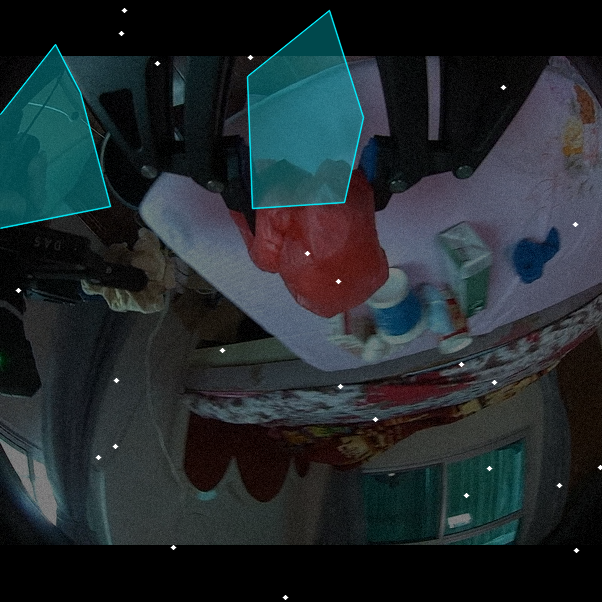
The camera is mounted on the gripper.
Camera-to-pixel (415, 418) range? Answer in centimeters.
~110.6 cm.

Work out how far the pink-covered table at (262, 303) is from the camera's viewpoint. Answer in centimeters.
~32.5 cm.

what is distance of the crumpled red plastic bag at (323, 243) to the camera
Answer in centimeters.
~8.8 cm.

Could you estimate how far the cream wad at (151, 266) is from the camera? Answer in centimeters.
~14.7 cm.

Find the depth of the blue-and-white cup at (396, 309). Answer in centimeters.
~24.6 cm.

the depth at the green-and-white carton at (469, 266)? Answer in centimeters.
~18.5 cm.

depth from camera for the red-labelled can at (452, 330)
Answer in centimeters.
~25.7 cm.

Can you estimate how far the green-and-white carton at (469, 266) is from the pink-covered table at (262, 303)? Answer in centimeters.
~26.6 cm.

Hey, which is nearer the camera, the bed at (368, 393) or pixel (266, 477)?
The bed at (368, 393).

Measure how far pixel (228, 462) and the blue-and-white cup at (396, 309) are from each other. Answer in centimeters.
~122.4 cm.

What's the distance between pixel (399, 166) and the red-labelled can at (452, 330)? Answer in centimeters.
~26.7 cm.

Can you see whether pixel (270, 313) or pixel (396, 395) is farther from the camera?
Pixel (396, 395).

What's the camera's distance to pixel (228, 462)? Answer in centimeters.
~90.6 cm.

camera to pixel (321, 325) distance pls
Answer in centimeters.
~37.3 cm.

